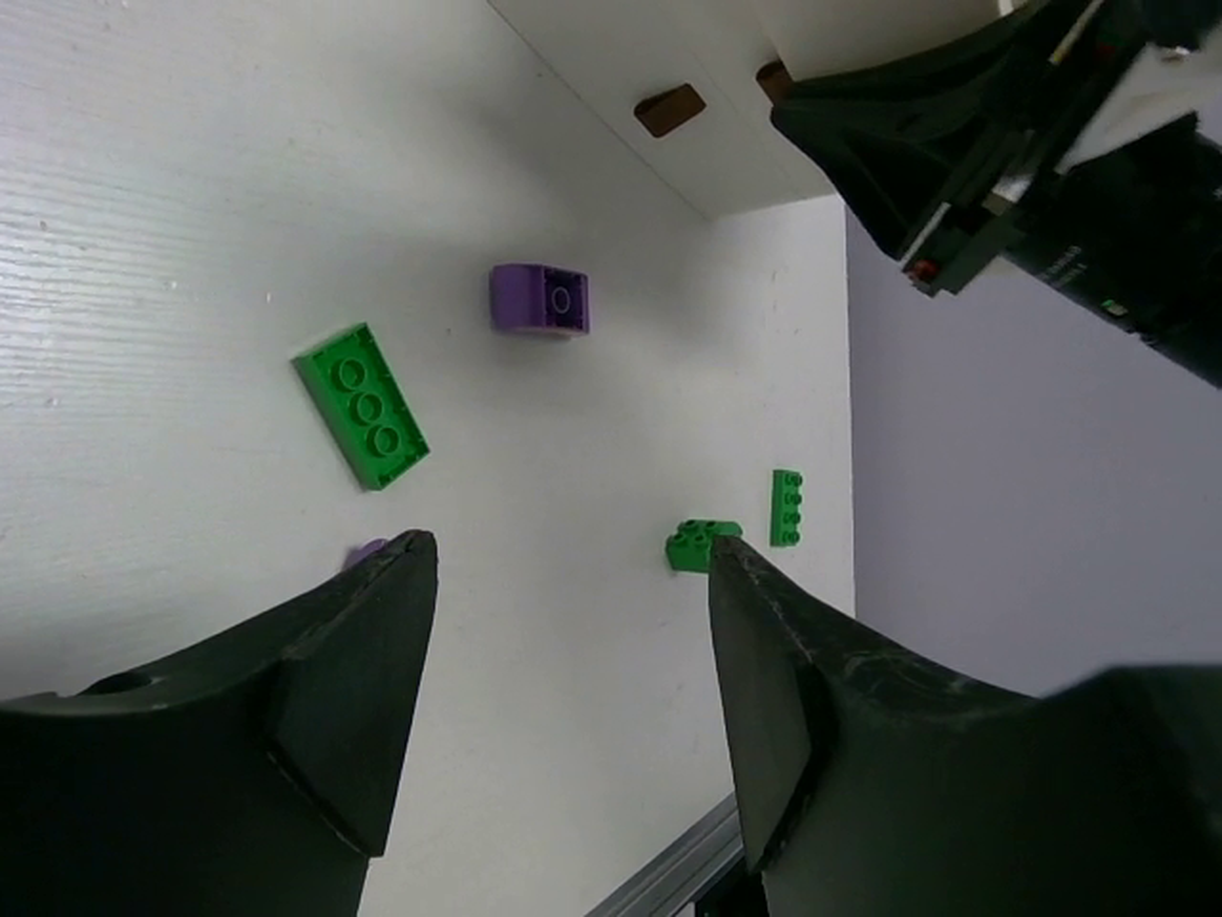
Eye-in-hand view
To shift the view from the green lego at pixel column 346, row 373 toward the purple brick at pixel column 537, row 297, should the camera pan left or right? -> right
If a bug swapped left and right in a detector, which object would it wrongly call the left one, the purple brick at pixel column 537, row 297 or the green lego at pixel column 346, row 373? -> the purple brick
